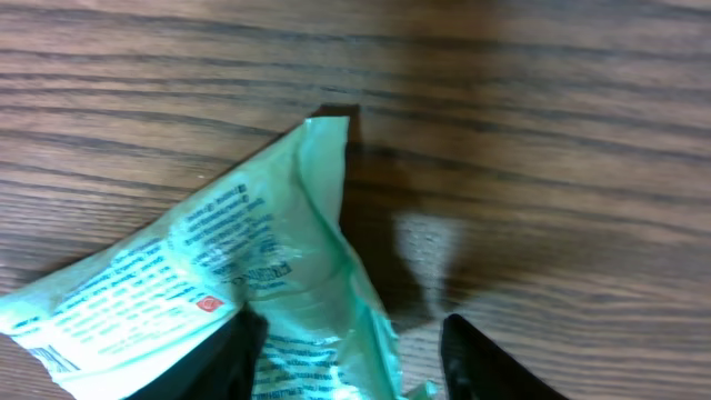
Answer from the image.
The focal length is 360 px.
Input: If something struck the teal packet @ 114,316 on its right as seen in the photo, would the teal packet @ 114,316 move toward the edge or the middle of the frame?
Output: the edge
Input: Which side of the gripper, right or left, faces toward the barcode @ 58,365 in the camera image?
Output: left
